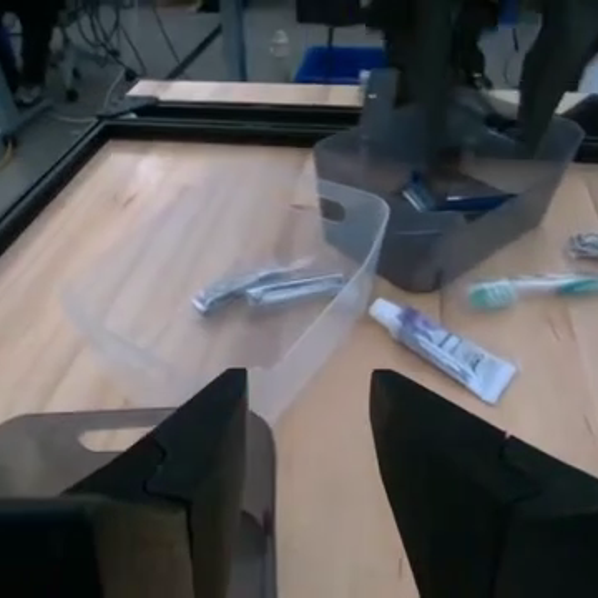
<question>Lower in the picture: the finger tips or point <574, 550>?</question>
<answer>point <574, 550></answer>
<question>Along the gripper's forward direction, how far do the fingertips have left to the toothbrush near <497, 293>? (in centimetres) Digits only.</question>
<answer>28.6</answer>
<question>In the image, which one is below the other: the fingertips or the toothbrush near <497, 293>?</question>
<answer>the fingertips</answer>
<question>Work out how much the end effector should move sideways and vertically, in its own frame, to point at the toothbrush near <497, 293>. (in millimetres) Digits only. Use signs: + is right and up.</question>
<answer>(+164, -74)</answer>
